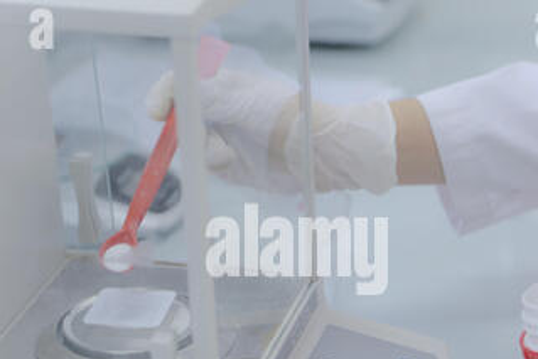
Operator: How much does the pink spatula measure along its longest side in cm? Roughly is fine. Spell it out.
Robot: sixteen centimetres
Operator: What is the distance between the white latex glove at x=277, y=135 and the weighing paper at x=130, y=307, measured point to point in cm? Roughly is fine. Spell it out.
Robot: sixteen centimetres
